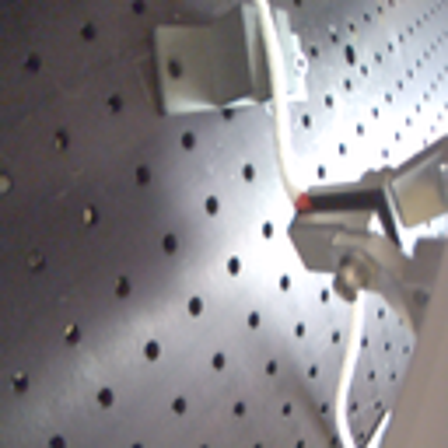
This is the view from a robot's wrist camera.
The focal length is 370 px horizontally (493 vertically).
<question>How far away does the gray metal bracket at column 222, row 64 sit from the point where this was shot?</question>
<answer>15.7 centimeters</answer>
